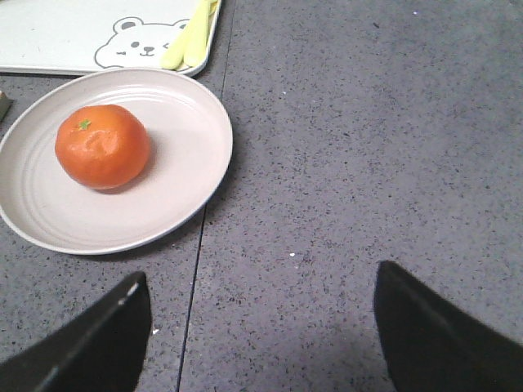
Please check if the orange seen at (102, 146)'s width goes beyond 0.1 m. no
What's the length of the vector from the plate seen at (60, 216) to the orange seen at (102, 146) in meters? 0.073
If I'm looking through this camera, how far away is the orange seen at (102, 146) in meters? 0.302
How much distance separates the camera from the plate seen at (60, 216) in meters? 0.326
